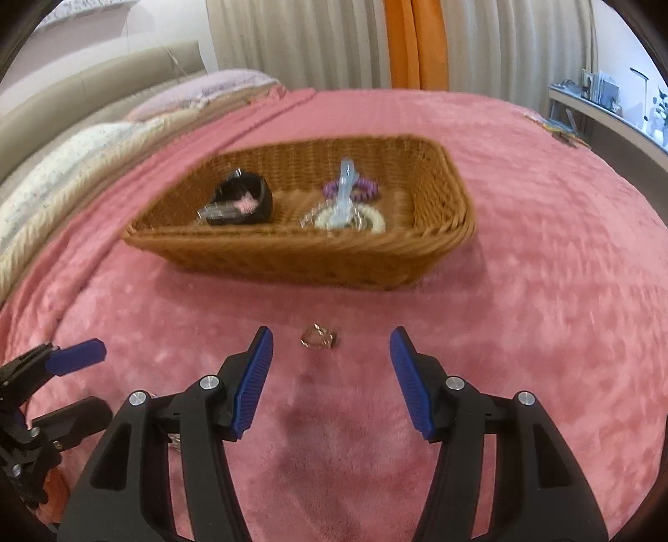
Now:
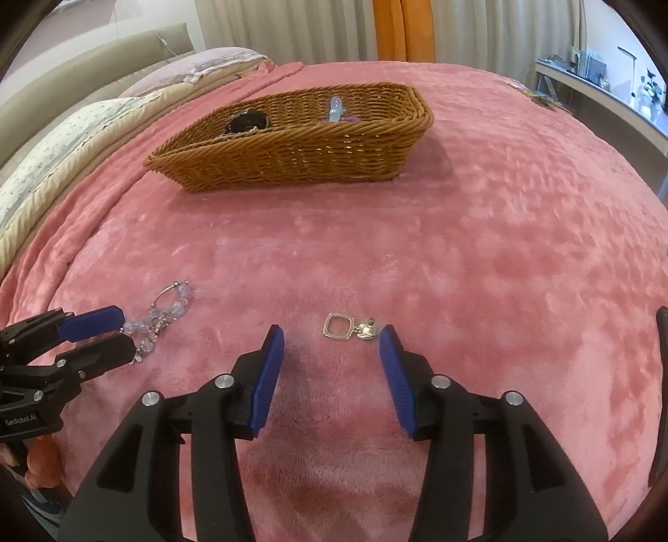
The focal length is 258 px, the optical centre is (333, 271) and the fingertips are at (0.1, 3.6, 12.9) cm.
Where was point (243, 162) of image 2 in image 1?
[229, 257]
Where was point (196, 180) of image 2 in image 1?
[181, 259]
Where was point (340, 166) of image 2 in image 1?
[349, 274]
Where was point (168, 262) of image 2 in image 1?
[151, 368]
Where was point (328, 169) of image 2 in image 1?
[334, 273]
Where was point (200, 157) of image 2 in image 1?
[181, 245]
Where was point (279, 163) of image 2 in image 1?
[276, 261]
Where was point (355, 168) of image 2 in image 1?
[367, 278]
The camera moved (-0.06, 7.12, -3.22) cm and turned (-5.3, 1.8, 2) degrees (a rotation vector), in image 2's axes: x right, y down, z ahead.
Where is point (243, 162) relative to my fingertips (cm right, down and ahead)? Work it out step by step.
Match in image 1: (229, 257)
Lens distortion: too large to triangulate
Depth by eye: about 20.0 cm
Right of the camera: about -7.8 cm
Down from the camera: about -9.4 cm
From the fingertips = (right, down, depth) - fingertips = (-7.8, -9.4, 20.0) - (0.1, 3.6, 12.9) = (-7.9, -13.0, 7.1) cm
Between the fingers? no
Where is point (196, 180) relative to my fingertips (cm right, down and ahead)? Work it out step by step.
Match in image 1: (181, 259)
Lens distortion: too large to triangulate
Depth by eye: about 22.9 cm
Right of the camera: about -14.3 cm
Down from the camera: about -9.4 cm
From the fingertips = (right, down, depth) - fingertips = (-14.3, -9.4, 22.9) - (0.1, 3.6, 12.9) = (-14.4, -13.0, 10.0) cm
Between the fingers? no
